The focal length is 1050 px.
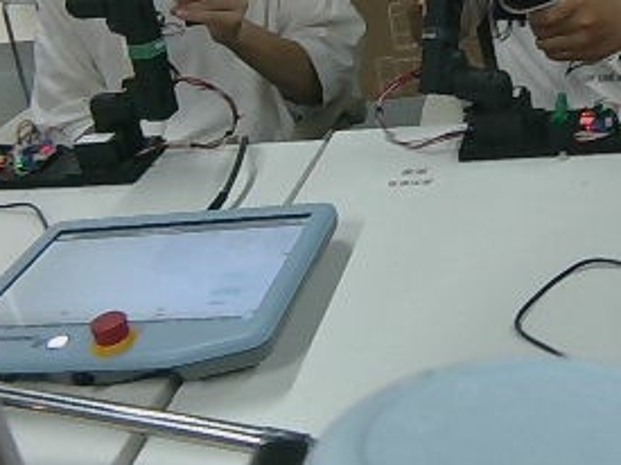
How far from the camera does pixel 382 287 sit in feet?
2.961

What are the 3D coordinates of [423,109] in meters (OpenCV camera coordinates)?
(0.127, -0.139, 1.181)

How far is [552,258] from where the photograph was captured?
0.883m

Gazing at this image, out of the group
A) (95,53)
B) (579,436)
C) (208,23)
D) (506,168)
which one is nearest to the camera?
(579,436)

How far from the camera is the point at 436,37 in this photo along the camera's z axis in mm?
1065

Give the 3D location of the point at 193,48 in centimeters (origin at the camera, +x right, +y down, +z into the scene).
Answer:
(-16.6, -26.1, 150.3)

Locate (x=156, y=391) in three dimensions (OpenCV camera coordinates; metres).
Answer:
(-0.114, 0.119, 0.839)

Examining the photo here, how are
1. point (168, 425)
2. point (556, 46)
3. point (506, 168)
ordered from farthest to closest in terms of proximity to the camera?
point (556, 46)
point (506, 168)
point (168, 425)

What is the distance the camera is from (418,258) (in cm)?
92.9

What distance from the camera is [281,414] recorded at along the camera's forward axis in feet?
2.596

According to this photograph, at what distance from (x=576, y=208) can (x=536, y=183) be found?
0.063m

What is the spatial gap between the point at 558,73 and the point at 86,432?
0.824 m

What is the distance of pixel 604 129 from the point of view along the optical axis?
102.5 cm

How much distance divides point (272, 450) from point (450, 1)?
3.189 feet

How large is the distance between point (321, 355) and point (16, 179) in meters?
0.532

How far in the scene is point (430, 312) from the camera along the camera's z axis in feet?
2.807

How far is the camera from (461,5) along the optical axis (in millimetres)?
1095

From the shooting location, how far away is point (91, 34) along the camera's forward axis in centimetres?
153.7

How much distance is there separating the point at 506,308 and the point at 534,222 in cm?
12.8

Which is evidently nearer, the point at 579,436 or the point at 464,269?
the point at 579,436

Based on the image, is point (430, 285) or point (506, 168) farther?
point (506, 168)

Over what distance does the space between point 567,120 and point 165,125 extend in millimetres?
498

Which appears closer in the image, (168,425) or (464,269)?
(168,425)
